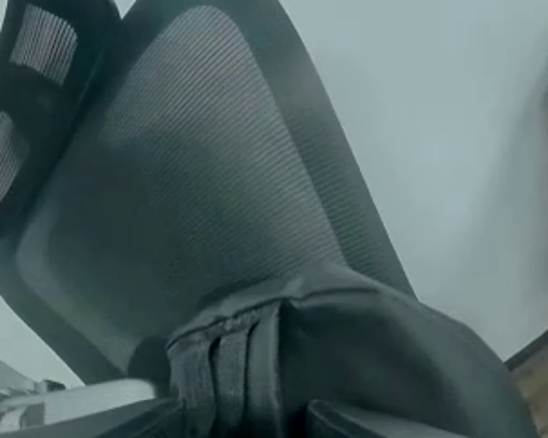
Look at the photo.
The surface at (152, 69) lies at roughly 232 mm from the camera.
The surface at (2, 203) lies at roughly 258 mm from the camera.
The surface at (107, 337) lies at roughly 311 mm from the camera.
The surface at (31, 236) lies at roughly 285 mm from the camera.
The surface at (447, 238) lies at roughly 284 mm from the camera.
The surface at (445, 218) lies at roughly 278 mm from the camera.
